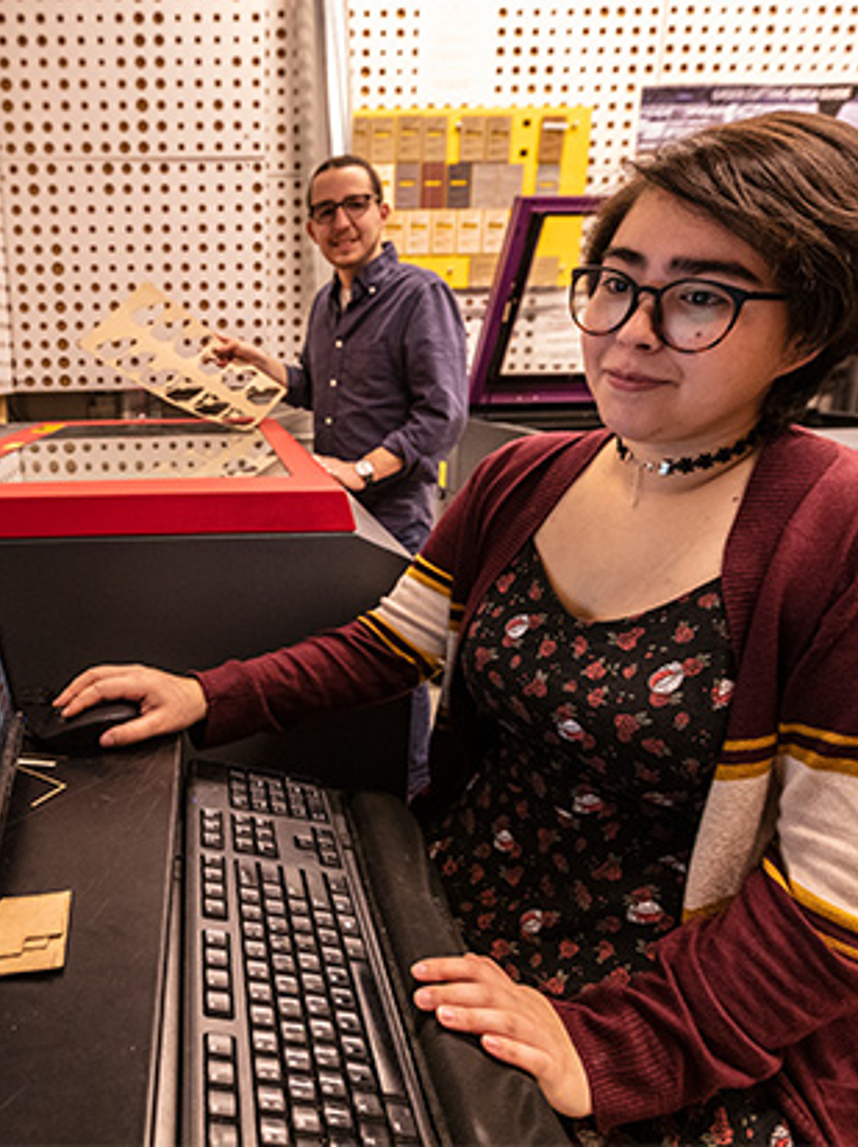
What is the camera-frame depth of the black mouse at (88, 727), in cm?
90.9
